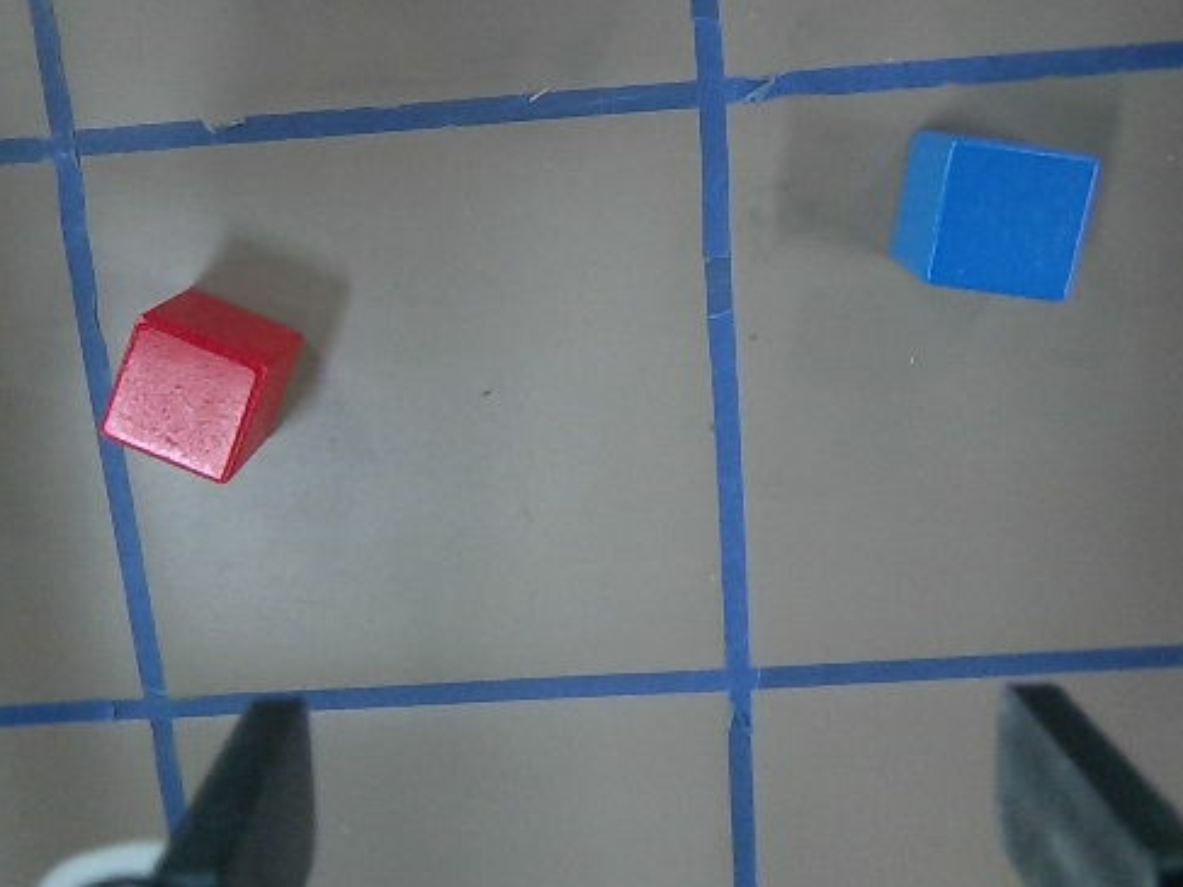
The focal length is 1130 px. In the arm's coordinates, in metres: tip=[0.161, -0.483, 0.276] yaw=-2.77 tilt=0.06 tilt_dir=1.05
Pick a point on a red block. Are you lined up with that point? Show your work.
Red block: at (205, 368)
Spot straight below the gripper: (627, 351)
Gap right in the picture ≈ -0.147 m
Gap up in the picture ≈ 0.006 m
Picture right, in the arm's axes = (cos(yaw), sin(yaw)) = (cos(-2.77), sin(-2.77)) = (-0.932, -0.363)
Picture up, in the arm's axes = (-sin(yaw), cos(yaw)) = (0.363, -0.932)
Move = gap right × picture right + gap up × picture up = -0.147 × (-0.932, -0.363) + 0.006 × (0.363, -0.932) = (0.139, 0.048) m
Goal = tip + move = (0.161, -0.483) + (0.139, 0.048) = (0.300, -0.435) m
Distance to move = √(0.139² + 0.048²) = 0.147 m
Lined up (within 0.02 m)? 0.147 ≥ 0.02, so no
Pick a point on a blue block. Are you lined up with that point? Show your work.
Blue block: at (992, 212)
Spot straight below the gripper: (627, 351)
Gap right in the picture ≈ 0.120 m
Gap up in the picture ≈ 0.055 m
Picture right, in the arm's axes = (cos(yaw), sin(yaw)) = (cos(-2.77), sin(-2.77)) = (-0.932, -0.363)
Picture up, in the arm's axes = (-sin(yaw), cos(yaw)) = (0.363, -0.932)
Move = gap right × picture right + gap up × picture up = 0.120 × (-0.932, -0.363) + 0.055 × (0.363, -0.932) = (-0.092, -0.095) m
Goal = tip + move = (0.161, -0.483) + (-0.092, -0.095) = (0.069, -0.578) m
Distance to move = √((-0.092)² + (-0.095)²) = 0.132 m
Lined up (within 0.02 m)? 0.132 ≥ 0.02, so no
